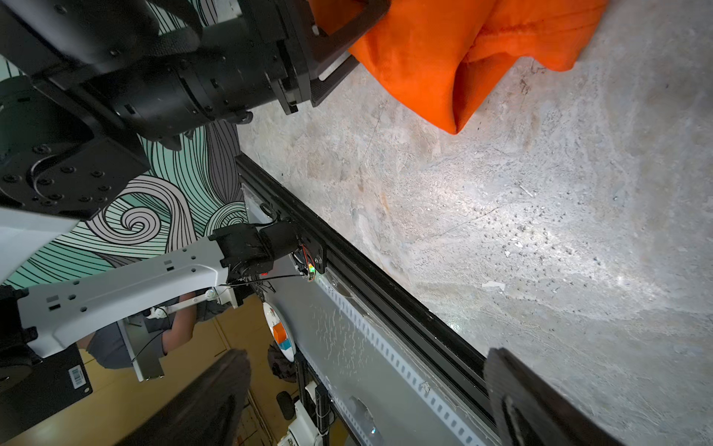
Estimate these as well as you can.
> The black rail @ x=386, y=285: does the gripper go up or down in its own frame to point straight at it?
down
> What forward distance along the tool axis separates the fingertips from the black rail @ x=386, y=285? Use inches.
8.4 inches
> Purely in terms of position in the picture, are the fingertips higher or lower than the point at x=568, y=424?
higher
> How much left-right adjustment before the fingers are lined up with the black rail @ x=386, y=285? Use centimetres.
right 3.3 centimetres
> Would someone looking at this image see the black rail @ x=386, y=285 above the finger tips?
yes
